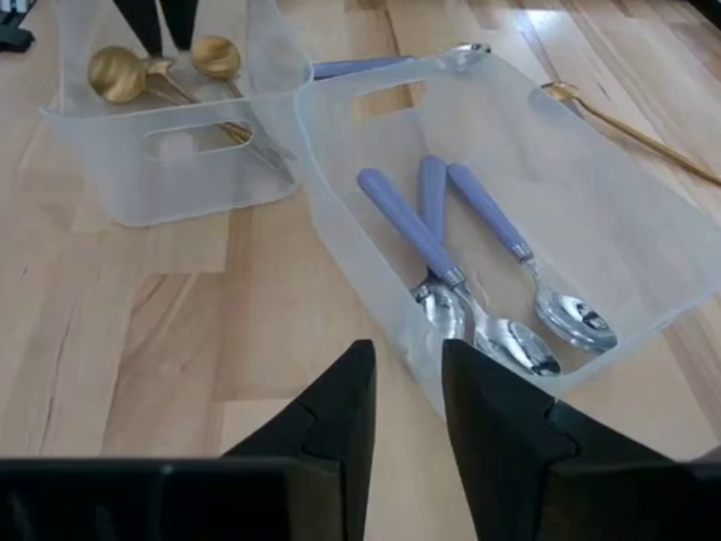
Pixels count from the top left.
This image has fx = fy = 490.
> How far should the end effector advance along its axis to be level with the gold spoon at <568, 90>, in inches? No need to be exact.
15
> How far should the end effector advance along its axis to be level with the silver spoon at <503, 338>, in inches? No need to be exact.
5
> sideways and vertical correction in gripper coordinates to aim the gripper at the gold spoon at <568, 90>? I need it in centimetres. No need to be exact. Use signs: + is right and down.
(17, -6)
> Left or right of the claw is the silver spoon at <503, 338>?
right
